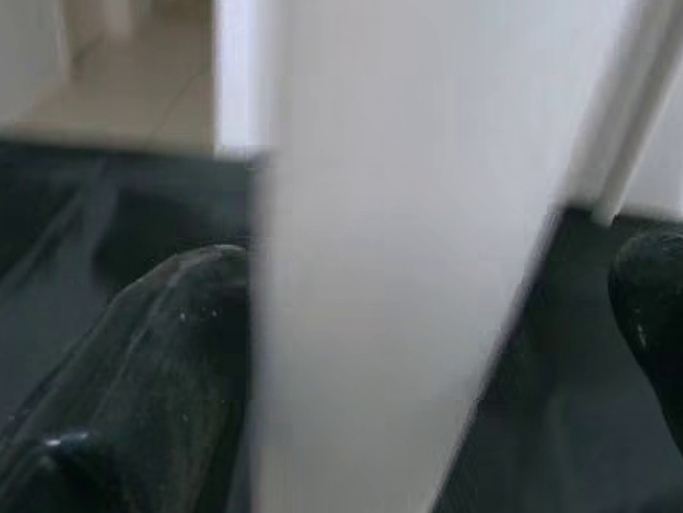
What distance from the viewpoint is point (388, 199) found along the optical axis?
0.216 ft

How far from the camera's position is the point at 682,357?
0.074 m

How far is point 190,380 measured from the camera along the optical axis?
0.070 metres

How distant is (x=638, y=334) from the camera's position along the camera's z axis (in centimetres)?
8.5

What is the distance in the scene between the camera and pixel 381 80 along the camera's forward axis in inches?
2.36

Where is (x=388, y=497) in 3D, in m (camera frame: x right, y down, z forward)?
(0.008, 0.039, 0.097)

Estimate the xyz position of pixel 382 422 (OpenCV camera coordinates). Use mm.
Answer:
(6, 24, 84)

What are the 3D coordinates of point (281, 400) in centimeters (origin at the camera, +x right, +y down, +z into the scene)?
(-0.8, 2.0, 8.5)

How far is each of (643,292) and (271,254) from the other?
5.3 cm

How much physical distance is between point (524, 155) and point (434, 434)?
0.045 m

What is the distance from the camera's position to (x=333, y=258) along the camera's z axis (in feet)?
0.231

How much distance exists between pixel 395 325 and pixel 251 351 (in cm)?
2.2

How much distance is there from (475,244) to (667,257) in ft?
0.103

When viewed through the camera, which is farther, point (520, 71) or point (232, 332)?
point (232, 332)

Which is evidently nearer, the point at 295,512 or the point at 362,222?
the point at 362,222

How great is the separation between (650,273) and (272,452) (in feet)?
0.204

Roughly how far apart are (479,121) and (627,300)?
4.4 cm

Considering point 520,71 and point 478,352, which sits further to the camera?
point 478,352

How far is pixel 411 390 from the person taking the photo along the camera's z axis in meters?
0.081

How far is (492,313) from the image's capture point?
7.9 centimetres

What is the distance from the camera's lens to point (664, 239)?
0.271 ft
